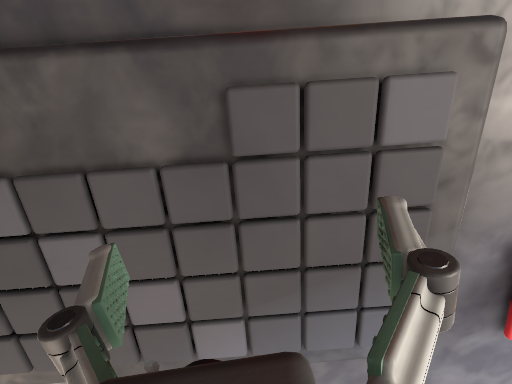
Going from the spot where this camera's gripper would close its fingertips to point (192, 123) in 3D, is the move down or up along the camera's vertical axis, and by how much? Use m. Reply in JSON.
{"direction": "up", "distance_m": 0.074}

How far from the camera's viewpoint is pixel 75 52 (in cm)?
18.5

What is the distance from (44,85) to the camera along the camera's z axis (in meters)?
0.191

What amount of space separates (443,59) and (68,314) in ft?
0.829

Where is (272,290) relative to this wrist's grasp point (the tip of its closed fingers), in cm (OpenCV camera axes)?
(1.9, 6.2, 9.7)

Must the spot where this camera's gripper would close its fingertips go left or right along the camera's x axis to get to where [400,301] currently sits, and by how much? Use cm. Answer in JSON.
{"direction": "right", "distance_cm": 4.8}

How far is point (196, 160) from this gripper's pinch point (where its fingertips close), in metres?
0.086

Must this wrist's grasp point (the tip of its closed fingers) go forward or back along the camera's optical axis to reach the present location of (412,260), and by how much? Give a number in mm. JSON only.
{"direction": "back", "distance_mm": 56}

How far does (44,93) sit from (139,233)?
116mm

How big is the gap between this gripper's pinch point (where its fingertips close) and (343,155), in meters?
0.101

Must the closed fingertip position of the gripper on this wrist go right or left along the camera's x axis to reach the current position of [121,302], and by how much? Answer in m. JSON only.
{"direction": "left", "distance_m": 0.059}

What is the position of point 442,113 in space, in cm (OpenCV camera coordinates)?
(13.0, -5.5, 19.9)

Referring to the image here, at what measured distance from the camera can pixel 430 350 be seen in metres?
0.080

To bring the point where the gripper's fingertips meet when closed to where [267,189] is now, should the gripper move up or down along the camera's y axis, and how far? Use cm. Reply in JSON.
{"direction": "up", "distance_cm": 2.7}

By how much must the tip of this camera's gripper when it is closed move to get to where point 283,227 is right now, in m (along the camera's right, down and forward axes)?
(0.026, 0.003, 0.073)

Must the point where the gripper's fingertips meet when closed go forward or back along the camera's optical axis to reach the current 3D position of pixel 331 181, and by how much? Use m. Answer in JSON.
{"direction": "forward", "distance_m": 0.060}

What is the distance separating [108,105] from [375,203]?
0.209m

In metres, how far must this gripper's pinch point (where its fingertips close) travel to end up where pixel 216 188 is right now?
0.070

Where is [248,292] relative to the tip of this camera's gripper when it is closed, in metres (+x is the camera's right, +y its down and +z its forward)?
(-0.002, 0.063, 0.098)

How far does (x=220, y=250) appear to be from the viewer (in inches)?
9.28
